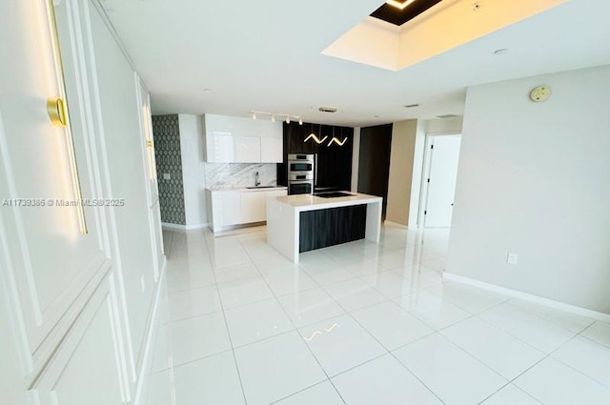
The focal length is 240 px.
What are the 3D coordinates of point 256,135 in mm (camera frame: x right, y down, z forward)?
(-1097, -1521, 5555)

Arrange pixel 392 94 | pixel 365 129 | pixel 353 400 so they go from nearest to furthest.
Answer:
pixel 353 400 < pixel 392 94 < pixel 365 129

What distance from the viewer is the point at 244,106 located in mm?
4152

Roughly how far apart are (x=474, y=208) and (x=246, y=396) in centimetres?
312

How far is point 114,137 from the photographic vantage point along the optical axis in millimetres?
1623

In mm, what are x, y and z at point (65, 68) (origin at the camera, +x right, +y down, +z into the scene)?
(-977, -548, 993)

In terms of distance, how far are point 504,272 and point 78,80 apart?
162 inches

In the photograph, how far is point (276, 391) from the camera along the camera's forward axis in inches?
65.4

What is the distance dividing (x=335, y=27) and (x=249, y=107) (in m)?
2.84

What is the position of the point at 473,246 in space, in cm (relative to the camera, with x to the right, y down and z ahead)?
(213, 56, 309)

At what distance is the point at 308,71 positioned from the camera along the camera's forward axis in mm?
2492

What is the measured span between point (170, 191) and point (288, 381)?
4.86m

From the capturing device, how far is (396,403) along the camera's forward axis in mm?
1582

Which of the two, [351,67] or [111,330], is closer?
[111,330]

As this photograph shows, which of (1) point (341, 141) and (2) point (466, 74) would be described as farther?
(1) point (341, 141)

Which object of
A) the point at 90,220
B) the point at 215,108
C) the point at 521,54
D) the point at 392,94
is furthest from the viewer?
the point at 215,108

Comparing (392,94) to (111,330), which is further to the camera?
(392,94)

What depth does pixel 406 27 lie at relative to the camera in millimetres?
2312

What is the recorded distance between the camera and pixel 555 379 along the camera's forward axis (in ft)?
5.85

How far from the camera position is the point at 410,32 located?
228 cm

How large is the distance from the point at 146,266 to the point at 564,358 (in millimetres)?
3678

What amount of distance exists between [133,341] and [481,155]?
3.83 meters

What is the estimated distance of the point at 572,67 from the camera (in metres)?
2.30
